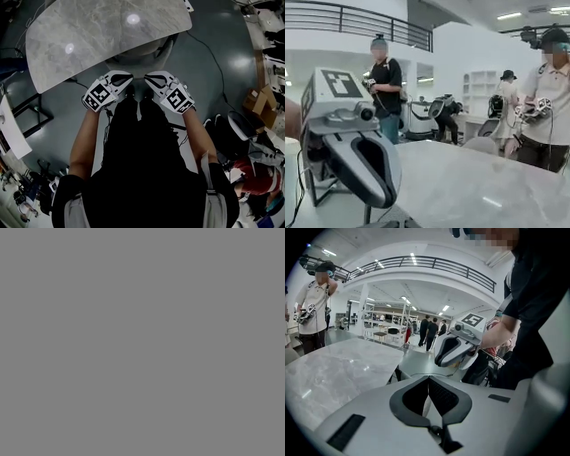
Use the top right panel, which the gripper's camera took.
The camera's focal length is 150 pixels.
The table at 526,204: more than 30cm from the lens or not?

yes

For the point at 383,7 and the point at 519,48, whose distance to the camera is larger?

the point at 383,7

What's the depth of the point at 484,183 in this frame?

52.8cm

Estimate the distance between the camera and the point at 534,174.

60.9cm

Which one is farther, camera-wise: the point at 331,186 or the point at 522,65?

the point at 522,65

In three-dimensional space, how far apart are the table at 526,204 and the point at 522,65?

379.9cm

